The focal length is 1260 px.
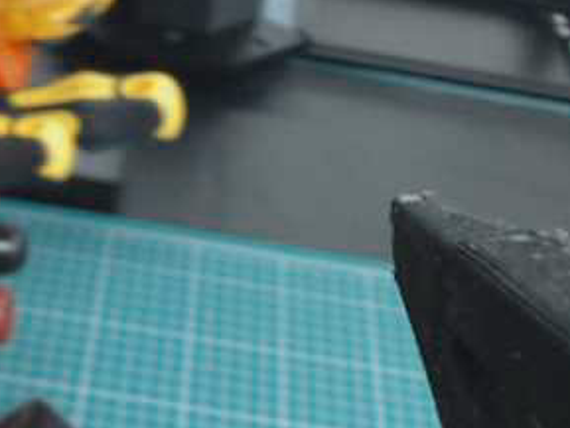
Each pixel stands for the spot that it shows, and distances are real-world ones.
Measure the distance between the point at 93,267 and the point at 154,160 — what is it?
0.12 meters

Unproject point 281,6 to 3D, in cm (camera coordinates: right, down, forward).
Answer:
(-0.3, -15.7, 95.2)

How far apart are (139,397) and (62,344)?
5.0 centimetres

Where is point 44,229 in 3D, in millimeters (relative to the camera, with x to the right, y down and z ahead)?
(-135, 9, 698)

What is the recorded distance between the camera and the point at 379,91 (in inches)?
35.82

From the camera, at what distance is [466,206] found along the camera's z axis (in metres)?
0.82

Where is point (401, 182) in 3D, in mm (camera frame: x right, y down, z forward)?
(75, -21, 824)

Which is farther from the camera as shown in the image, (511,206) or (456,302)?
(511,206)

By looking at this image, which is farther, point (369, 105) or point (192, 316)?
point (369, 105)

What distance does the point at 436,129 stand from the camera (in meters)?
0.89

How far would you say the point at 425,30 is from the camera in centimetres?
101.7

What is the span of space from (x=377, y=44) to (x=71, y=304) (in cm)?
41.5

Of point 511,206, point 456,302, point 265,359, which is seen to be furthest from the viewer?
point 511,206

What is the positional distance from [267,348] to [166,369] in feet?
0.19

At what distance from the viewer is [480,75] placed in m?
0.94

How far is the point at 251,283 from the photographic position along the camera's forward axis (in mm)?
700

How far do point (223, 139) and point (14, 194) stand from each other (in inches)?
6.19

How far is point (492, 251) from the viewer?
0.13 meters

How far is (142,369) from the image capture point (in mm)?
625

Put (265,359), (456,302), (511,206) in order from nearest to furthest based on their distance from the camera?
(456,302) → (265,359) → (511,206)

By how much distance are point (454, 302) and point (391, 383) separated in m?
0.53

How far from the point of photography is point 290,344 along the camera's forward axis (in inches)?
26.23
